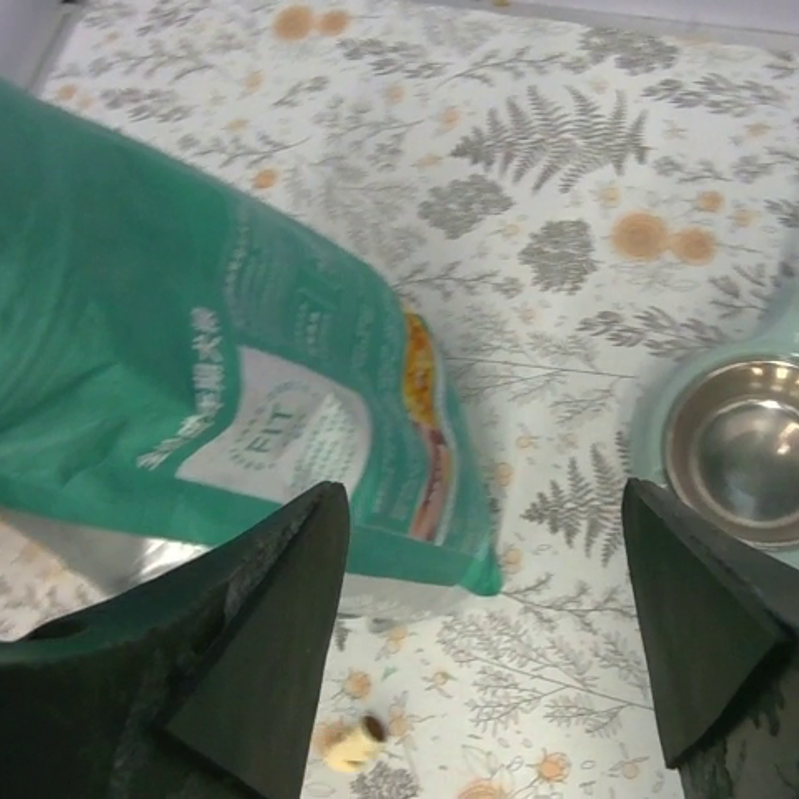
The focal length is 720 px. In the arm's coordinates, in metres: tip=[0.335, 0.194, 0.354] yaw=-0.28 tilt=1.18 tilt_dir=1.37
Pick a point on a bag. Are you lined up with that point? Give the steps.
Bag: at (110, 367)
Going straight down, the gripper lands at: (592, 587)
Error right in the image ~ -0.098 m
Error up in the image ~ 0.037 m
Image right, in the arm's axes = (cos(yaw), sin(yaw)) = (cos(-0.28), sin(-0.28)) = (0.961, -0.276)
Image up, in the arm's axes = (-sin(yaw), cos(yaw)) = (0.276, 0.961)
Move = error right * image right + error up * image up = -0.098 * (0.961, -0.276) + 0.037 * (0.276, 0.961) = (-0.084, 0.063) m
Goal = tip + move = (0.335, 0.194) + (-0.084, 0.063) = (0.251, 0.257) m
Distance to move = sqrt((-0.084)**2 + 0.063**2) = 0.105 m
Lined up (within 0.02 m)? 0.105 >= 0.02, so no
